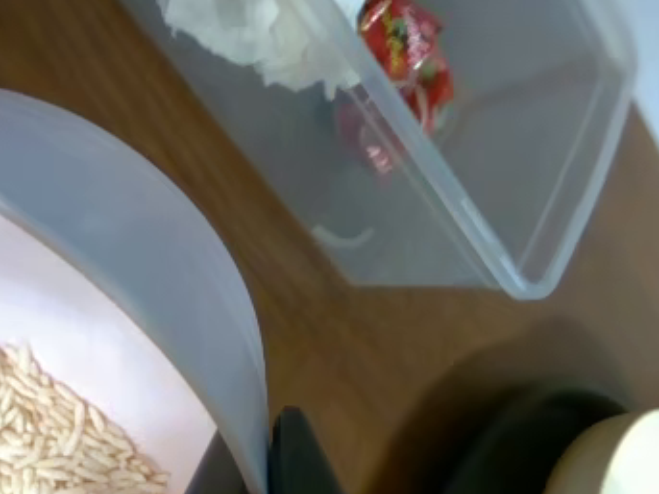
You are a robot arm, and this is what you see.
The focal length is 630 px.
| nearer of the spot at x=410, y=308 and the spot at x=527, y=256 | The spot at x=527, y=256 |
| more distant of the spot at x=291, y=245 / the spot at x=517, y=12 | The spot at x=517, y=12 |
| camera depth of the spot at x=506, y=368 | 40.1cm |
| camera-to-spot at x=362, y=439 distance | 31.2cm |
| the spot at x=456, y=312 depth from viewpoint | 37.4cm |
